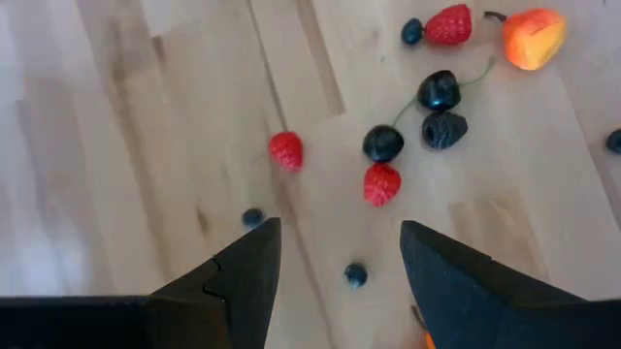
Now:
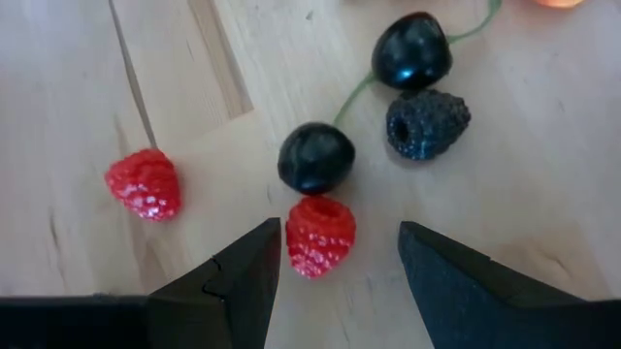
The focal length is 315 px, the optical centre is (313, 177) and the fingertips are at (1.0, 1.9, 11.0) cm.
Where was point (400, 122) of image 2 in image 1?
[429, 129]
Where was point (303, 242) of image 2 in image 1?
[374, 185]
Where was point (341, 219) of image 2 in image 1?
[394, 176]
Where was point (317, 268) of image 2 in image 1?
[380, 199]
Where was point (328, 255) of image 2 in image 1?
[387, 193]
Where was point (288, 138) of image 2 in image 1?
[369, 132]
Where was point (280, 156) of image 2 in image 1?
[364, 141]
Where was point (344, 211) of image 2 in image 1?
[396, 173]
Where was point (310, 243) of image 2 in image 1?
[378, 186]
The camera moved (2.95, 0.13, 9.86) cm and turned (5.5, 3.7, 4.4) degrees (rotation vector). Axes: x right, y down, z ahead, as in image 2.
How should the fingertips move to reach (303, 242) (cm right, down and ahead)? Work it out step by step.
Same point in image 1: (374, 185)
Lens distortion: small
Corrected for the turn = (374, 185) rotated by (-5.5, -3.7, -4.4) degrees = (355, 211)
Parallax in x = 355 − 303 = 52 px
Pixels from centre = 355 − 313 = 42 px
Depth = (focal length × move right − pixels from centre × move ahead) ÷ parallax = (315 × 2.95 − 42 × 9.86) ÷ 52 = (929.25 − 414.12) ÷ 52 = 515.13 ÷ 52 = 9.9 cm
Right of the camera = (x − centre x) × depth ÷ focal length = (303 − 313) × 9.9 ÷ 315 = -0.3 cm
Down from the camera = (y − centre y) × depth ÷ focal length = (242 − 177) × 9.9 ÷ 315 = 2.0 cm
From the fingertips = (right, down, depth) − fingertips = (-0.3, 2.0, 9.9) − (1.0, 1.9, 11.0) = (-1.3, 0.1, -1.1) cm
Would closing now pinch that exact spot? yes
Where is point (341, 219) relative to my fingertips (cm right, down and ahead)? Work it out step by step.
Same point in image 1: (394, 176)
Lens distortion: small
Corrected for the turn = (394, 176) rotated by (-5.5, -3.7, -4.4) degrees = (374, 201)
Parallax in x = 374 − 341 = 33 px
Pixels from centre = 374 − 313 = 61 px
Depth = (focal length × move right − pixels from centre × move ahead) ÷ parallax = (315 × 2.95 − 61 × 9.86) ÷ 33 = (929.25 − 601.46) ÷ 33 = 327.79 ÷ 33 = 9.9 cm
Right of the camera = (x − centre x) × depth ÷ focal length = (341 − 313) × 9.9 ÷ 315 = 0.9 cm
Down from the camera = (y − centre y) × depth ÷ focal length = (219 − 177) × 9.9 ÷ 315 = 1.3 cm
From the fingertips = (right, down, depth) − fingertips = (0.9, 1.3, 9.9) − (1.0, 1.9, 11.0) = (-0.1, -0.6, -1.1) cm
Would closing now pinch that exact spot? yes
